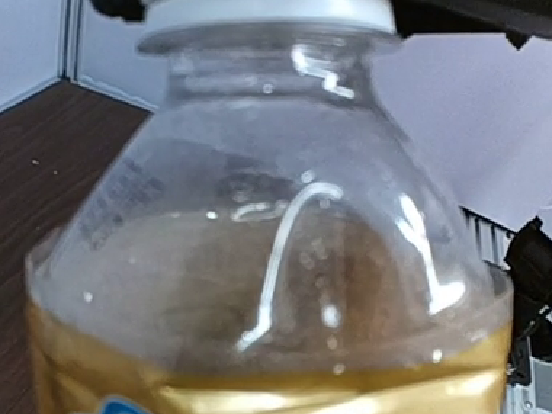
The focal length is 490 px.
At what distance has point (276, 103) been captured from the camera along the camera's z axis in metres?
0.063

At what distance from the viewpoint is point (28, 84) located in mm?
715

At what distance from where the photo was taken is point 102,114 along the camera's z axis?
69.4 centimetres

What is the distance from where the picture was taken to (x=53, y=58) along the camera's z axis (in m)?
0.752

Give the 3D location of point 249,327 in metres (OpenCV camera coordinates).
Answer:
(-0.003, 0.013, 0.053)

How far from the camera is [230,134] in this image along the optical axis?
62 mm

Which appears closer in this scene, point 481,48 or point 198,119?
point 198,119

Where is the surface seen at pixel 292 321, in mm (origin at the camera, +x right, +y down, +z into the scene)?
(2, 13, 54)

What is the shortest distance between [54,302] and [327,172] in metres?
0.038

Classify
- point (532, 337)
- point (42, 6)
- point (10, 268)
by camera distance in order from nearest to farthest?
point (10, 268), point (532, 337), point (42, 6)

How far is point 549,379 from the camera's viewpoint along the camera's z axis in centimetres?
49.8

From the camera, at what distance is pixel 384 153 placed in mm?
65

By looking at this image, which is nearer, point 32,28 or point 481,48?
point 481,48

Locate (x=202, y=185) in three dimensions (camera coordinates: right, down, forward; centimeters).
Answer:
(-0.9, -0.3, 6.0)

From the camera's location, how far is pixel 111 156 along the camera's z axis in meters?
0.617

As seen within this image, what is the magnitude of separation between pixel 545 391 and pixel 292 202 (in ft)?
1.862

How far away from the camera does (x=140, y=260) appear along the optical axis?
57 millimetres

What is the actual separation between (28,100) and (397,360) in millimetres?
759

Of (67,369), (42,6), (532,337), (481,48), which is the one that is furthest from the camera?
(42,6)

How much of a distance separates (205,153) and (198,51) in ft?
0.045

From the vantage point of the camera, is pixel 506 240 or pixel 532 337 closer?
pixel 532 337

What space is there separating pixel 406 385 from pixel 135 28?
78.0 centimetres
